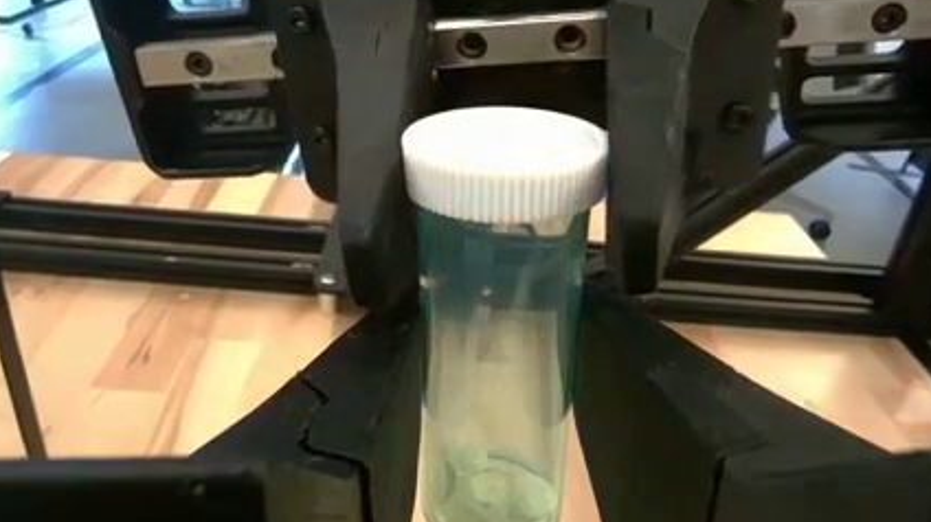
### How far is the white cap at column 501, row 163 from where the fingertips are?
3.4 centimetres

